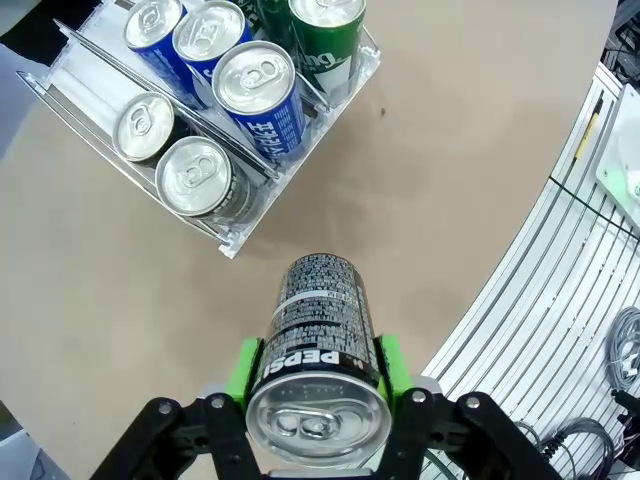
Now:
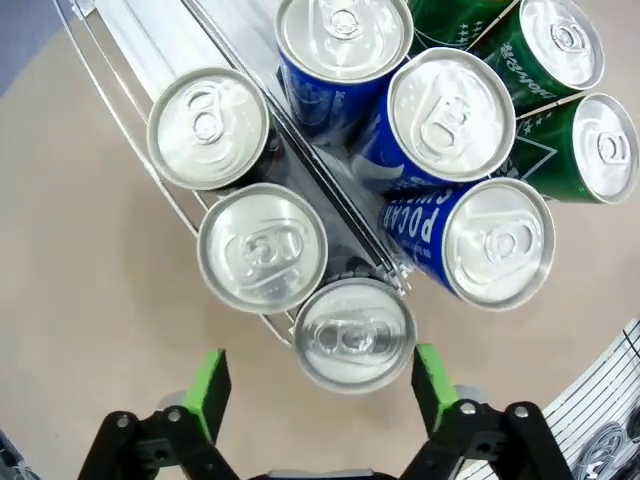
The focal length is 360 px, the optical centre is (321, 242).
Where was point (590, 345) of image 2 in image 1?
[514, 201]
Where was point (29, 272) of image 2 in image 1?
[42, 279]
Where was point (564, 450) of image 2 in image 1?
[585, 349]
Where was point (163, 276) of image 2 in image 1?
[131, 242]
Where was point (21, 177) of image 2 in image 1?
[27, 212]
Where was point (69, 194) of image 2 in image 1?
[62, 210]
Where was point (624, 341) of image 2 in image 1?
[597, 218]
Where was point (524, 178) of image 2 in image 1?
[308, 60]
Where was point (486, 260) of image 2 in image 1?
[252, 94]
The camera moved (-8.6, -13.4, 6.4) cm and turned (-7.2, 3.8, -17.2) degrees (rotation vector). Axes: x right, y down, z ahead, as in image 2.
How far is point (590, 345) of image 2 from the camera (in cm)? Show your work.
Same point in image 1: (514, 201)
Lens distortion: too large to triangulate
Depth ≈ 28.7 cm
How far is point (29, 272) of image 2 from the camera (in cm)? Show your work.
Same point in image 1: (42, 279)
Lens distortion: too large to triangulate
Depth ≈ 26.2 cm
